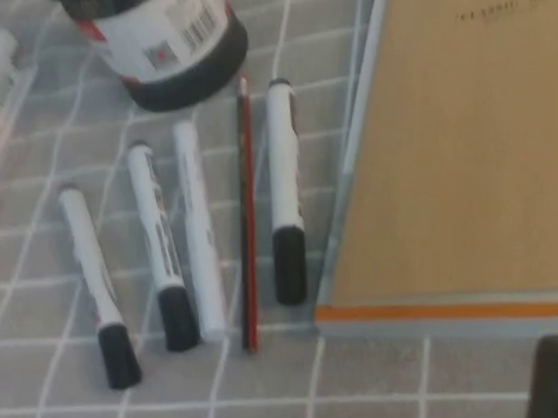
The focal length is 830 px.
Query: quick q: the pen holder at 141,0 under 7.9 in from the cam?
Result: No
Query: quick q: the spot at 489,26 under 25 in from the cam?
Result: Yes
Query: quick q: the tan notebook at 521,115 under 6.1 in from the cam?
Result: No
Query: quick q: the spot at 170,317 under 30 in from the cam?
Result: Yes
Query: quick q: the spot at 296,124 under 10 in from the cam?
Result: No
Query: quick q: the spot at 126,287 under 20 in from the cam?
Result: Yes
